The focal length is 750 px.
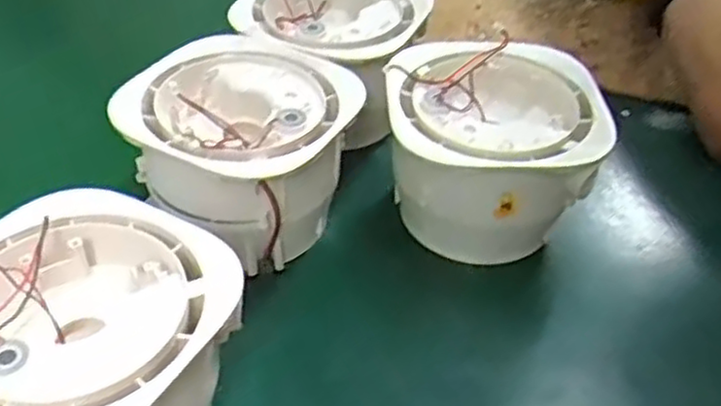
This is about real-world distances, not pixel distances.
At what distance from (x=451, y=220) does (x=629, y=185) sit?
174 mm

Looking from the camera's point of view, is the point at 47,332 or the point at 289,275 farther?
the point at 289,275

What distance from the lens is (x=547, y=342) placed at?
1.574 feet

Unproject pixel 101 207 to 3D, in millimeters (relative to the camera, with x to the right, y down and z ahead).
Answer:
(-139, 2, 402)

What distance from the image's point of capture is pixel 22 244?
37.8 centimetres

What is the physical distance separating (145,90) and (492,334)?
0.27 meters

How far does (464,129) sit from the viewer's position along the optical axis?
0.47 m

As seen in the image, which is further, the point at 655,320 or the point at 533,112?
the point at 655,320

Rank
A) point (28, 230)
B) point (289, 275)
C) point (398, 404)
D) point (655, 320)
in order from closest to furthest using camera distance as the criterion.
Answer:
point (28, 230) < point (398, 404) < point (289, 275) < point (655, 320)

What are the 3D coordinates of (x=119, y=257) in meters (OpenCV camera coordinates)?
(-0.126, 0.029, 0.392)

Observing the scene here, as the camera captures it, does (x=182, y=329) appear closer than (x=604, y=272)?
Yes

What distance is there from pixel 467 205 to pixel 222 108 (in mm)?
180

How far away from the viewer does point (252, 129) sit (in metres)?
0.51

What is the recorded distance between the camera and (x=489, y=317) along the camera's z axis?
495 millimetres

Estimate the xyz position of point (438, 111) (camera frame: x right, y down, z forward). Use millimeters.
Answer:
(51, -60, 486)

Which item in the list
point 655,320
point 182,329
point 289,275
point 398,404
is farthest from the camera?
point 655,320

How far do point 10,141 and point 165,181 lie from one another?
2.372ft

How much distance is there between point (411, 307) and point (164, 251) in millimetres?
182

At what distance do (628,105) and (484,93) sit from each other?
7.98 inches

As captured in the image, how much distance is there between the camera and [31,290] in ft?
1.20

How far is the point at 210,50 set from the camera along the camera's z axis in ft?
1.72

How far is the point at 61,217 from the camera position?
0.40 m

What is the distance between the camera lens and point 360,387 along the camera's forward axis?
1.469 ft
